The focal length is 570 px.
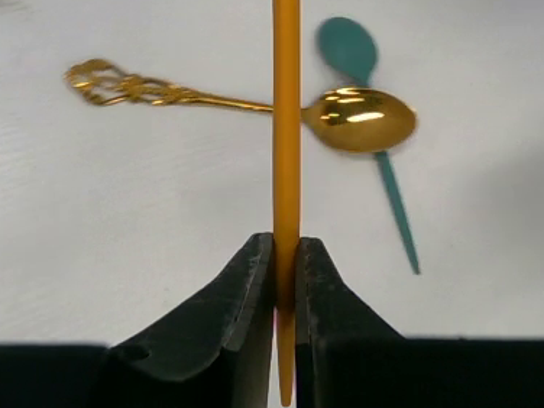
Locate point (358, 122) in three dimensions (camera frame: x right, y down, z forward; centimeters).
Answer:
(5.2, -4.9, 33.8)

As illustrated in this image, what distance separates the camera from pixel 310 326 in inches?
3.37

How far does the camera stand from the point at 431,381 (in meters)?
0.032

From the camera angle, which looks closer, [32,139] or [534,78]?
[32,139]

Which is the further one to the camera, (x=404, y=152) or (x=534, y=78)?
(x=534, y=78)

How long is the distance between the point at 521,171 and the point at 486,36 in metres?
0.105

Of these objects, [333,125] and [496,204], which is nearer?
[333,125]

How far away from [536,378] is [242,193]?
11.80 inches

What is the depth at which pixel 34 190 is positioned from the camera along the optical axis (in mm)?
290

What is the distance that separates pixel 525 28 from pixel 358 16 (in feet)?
0.509

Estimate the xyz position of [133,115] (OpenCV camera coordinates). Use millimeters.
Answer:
(-75, -49, 312)

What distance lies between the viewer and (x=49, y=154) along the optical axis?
11.59 inches

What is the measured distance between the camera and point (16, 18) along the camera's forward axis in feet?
0.971

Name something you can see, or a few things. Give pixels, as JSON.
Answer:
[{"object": "orange spoon", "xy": [278, 2]}]

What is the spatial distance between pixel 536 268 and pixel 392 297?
12.7 centimetres

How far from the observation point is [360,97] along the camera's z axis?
34.1 centimetres

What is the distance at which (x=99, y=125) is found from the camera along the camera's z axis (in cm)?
30.5

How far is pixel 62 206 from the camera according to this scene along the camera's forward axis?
0.964 feet
